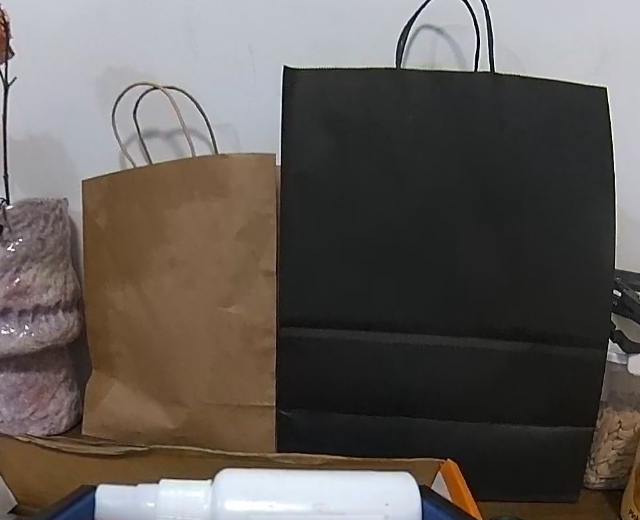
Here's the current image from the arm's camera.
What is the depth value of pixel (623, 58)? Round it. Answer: ~42 centimetres
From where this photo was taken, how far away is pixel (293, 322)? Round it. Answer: ~36 centimetres
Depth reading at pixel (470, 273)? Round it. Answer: ~35 centimetres
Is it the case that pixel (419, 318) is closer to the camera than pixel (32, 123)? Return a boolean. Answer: true
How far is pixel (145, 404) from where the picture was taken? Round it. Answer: ~42 centimetres
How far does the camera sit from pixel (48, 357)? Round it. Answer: ~43 centimetres
